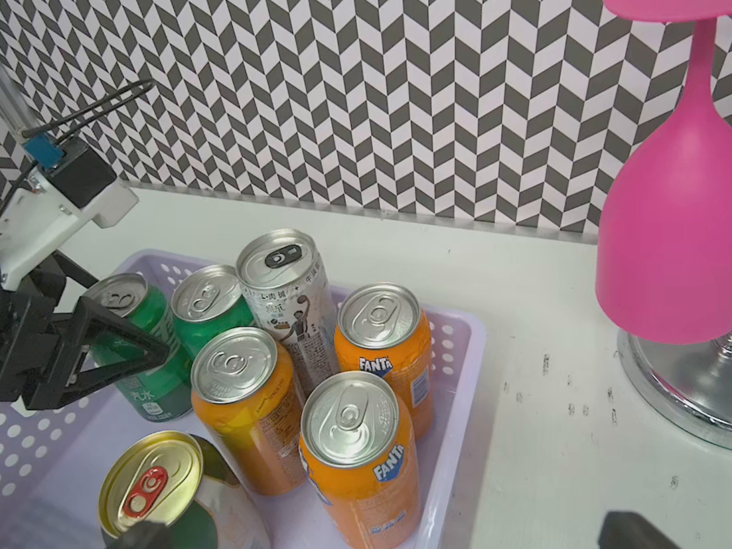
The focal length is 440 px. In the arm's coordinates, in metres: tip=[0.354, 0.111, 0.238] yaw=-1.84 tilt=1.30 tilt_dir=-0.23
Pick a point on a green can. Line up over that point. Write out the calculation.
Green can: at (162, 392)
Where the gripper would land: below the image
Offset right in the image ~ -0.188 m
Offset up in the image ~ 0.173 m
Image right, in the arm's axes = (cos(yaw), sin(yaw)) = (cos(-1.84), sin(-1.84)) = (-0.266, -0.964)
Image up, in the arm's axes = (-sin(yaw), cos(yaw)) = (0.964, -0.266)
Move = offset right * image right + offset up * image up = -0.188 * (-0.266, -0.964) + 0.173 * (0.964, -0.266) = (0.217, 0.135) m
New position = tip + move = (0.354, 0.111) + (0.217, 0.135) = (0.571, 0.246) m
Distance to move = sqrt(0.217**2 + 0.135**2) = 0.256 m
Lined up to begin with (within 0.02 m)? 0.256 >= 0.02, so no
